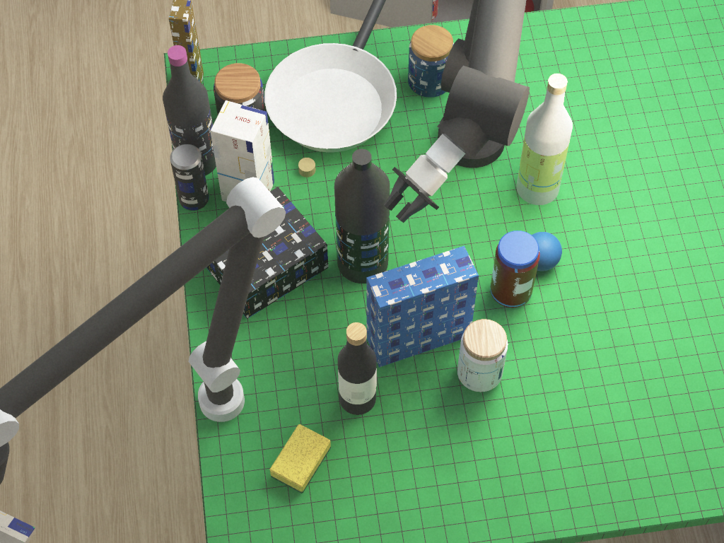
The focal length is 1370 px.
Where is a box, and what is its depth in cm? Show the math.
Pixel: (242, 146)
Edges: (214, 152), (270, 146)
Size in pixels = √((270 − 214)² + (152 − 146)²) = 56 px
Physical size ≈ 9.6 cm
Distance = focal length × physical size / size in pixels = 1370 × 9.6 / 56 = 234.9 cm
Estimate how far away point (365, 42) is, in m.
2.549
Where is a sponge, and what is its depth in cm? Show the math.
Pixel: (300, 458)
Edges: (284, 483), (316, 432)
Size in pixels = √((316 − 284)² + (483 − 432)²) = 60 px
Physical size ≈ 9.5 cm
Distance = focal length × physical size / size in pixels = 1370 × 9.5 / 60 = 216.9 cm
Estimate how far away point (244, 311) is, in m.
2.279
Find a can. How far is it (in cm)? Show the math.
Pixel: (189, 177)
Edges: (175, 180), (204, 174)
Size in pixels = √((204 − 175)² + (180 − 174)²) = 30 px
Physical size ≈ 5.1 cm
Distance = focal length × physical size / size in pixels = 1370 × 5.1 / 30 = 232.9 cm
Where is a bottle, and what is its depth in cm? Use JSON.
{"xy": [362, 218], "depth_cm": 215.6}
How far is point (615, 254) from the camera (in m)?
2.359
